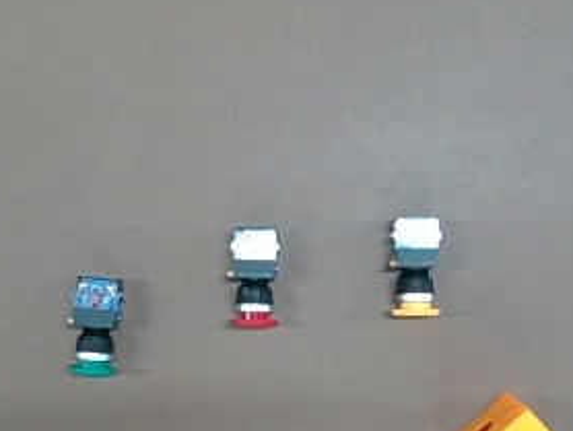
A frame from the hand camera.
please estimate depth for the surface at (29, 240)
I need it in cm. A rough figure will do. Just the number.
Answer: 66
Guess how far the surface at (336, 122) is from the lens. I need it in cm. A rough figure will do. Just the number.
Answer: 65
Could you estimate how far the surface at (75, 67) is from the camera? I need it in cm. A rough figure will do. Just the number.
Answer: 66
What's the distance to the surface at (524, 128) from the camera position? I need it in cm. A rough figure will do. Just the number.
Answer: 64
What distance is there between the surface at (524, 128) and the surface at (336, 122)? I need it in cm. A rough figure will do. Just the number.
Answer: 15
